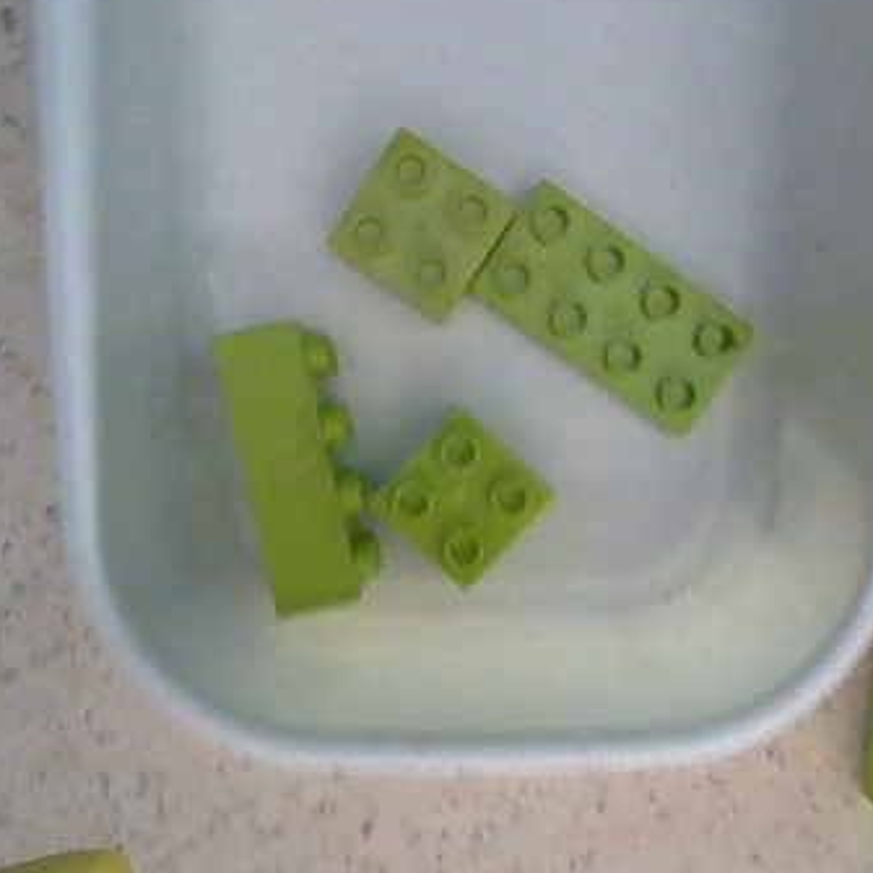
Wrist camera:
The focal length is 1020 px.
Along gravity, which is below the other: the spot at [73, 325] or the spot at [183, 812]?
the spot at [183, 812]
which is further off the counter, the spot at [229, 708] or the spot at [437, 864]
the spot at [229, 708]
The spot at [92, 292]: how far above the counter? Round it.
approximately 6 centimetres
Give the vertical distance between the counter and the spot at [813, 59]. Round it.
approximately 2 centimetres
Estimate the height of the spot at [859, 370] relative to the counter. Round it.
approximately 5 centimetres
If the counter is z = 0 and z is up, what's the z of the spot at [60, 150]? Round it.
approximately 7 centimetres
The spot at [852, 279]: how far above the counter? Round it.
approximately 4 centimetres
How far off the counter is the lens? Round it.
approximately 26 centimetres
